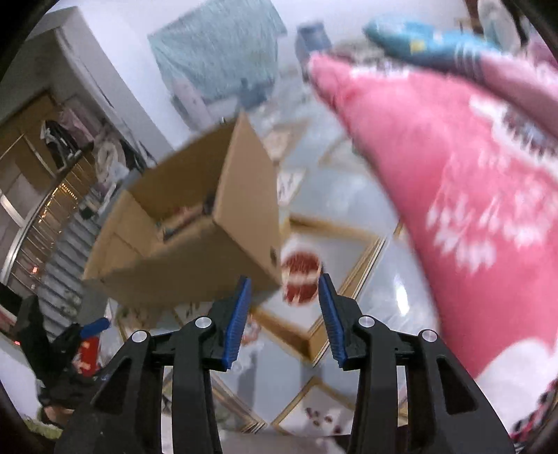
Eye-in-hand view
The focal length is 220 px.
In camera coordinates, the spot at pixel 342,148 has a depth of 28.3 cm.
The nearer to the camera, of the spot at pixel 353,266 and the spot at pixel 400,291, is the spot at pixel 400,291.
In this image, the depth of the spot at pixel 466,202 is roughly 14.7 cm.
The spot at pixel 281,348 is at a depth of 17.8 cm.
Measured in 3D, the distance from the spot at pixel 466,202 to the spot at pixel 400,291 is 10.8 cm.
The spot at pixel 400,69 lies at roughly 38.6 cm from the camera.
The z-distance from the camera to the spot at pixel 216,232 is 14.5 cm.
